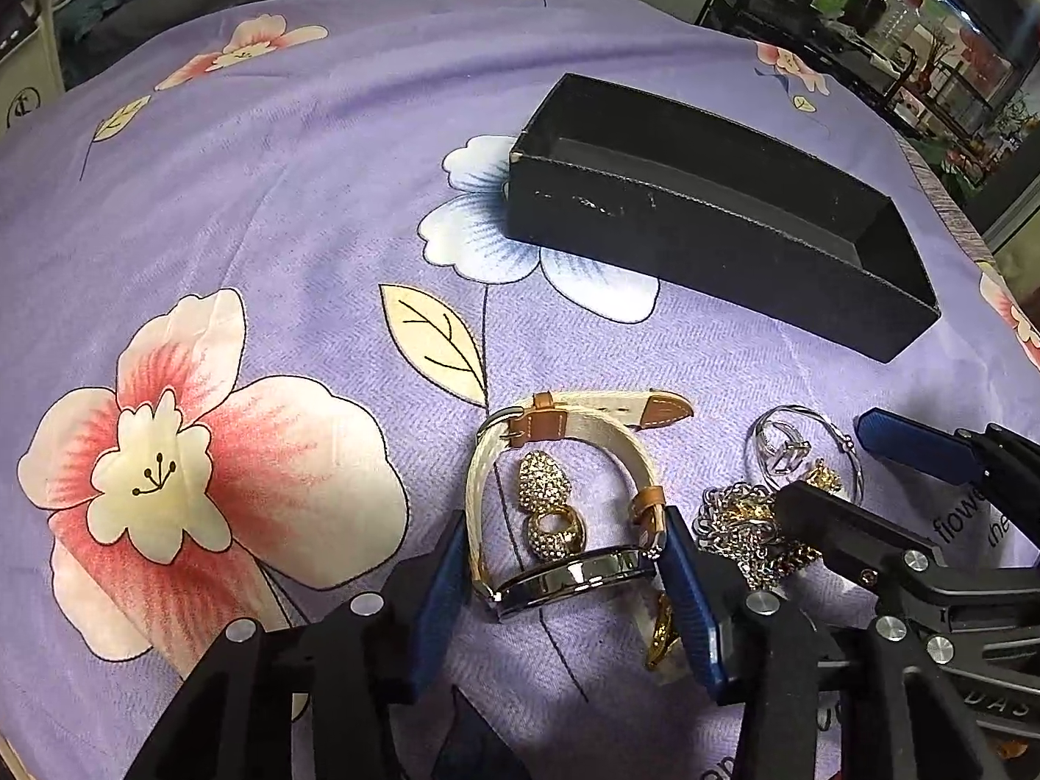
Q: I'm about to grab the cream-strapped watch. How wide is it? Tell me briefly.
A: About 5.3cm.
